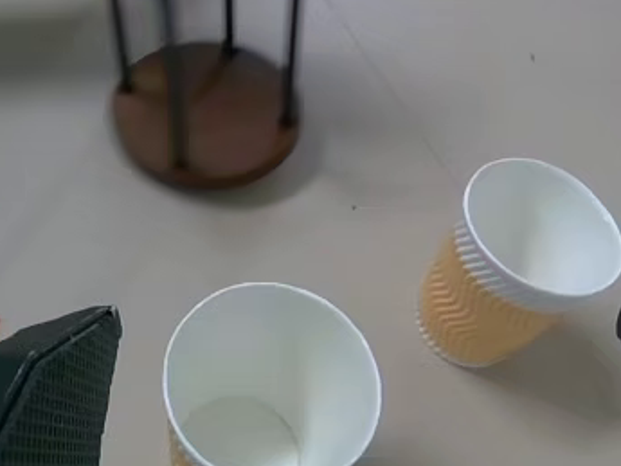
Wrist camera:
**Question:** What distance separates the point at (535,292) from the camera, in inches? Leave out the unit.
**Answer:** 11.3

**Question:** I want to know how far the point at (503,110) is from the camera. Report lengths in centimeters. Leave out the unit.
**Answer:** 47.8

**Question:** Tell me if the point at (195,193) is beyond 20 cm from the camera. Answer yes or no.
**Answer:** Yes.

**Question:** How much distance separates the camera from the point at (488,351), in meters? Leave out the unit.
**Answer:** 0.334

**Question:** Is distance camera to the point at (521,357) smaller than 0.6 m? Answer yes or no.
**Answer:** Yes.

